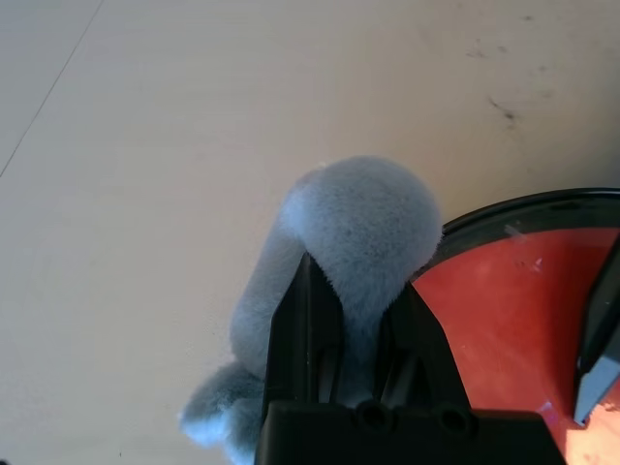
### Which one's nearer, point (104,426) or point (559,263)?
point (559,263)

### What's the distance to point (556,357) from the camera position, in centimetres?
15cm

### Quick one: depth of point (477,26), in centimetres?
23cm

### Where along the depth axis is point (443,309), counting from the camera, in centimetres?
17cm

### What's the z-distance of point (445,315) from the camera, in centimetres?
16cm

### Point (610,210) — depth, in centimetres?
16cm

### Compute the norm of the vector from point (477,26) to point (559,263). I need it in centimetres.
15cm

